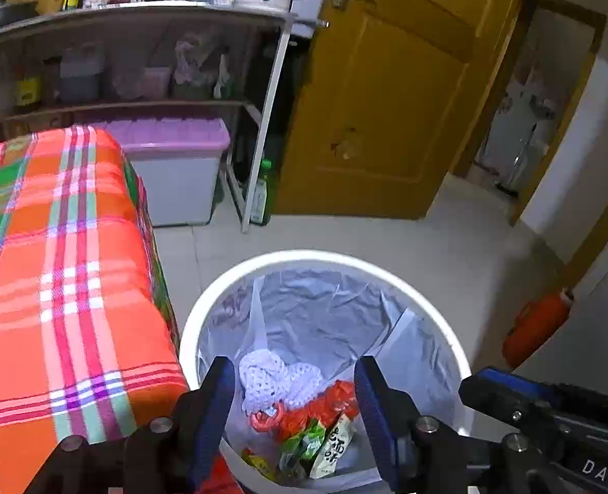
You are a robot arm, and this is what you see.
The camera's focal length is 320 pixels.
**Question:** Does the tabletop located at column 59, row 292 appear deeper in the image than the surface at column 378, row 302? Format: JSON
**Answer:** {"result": false}

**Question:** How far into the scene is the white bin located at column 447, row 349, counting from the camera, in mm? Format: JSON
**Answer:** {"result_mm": 264}

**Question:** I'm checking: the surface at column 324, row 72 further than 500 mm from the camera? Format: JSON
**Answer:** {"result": true}

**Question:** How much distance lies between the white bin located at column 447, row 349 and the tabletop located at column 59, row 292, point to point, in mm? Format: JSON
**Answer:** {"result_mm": 315}

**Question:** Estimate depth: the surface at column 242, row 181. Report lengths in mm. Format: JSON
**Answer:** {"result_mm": 1200}

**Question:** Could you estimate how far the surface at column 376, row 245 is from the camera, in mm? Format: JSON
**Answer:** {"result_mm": 1263}

